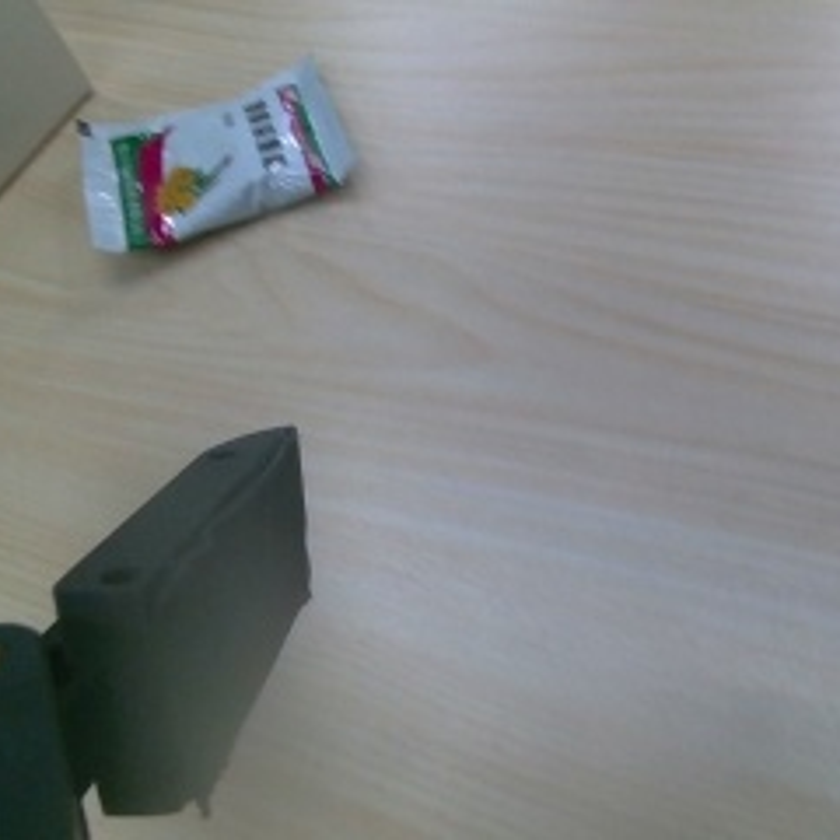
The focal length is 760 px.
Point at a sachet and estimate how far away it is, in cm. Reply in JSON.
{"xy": [208, 159], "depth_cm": 23.8}
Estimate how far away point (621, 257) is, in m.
0.21
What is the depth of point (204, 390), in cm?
20.0
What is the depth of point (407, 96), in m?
0.26
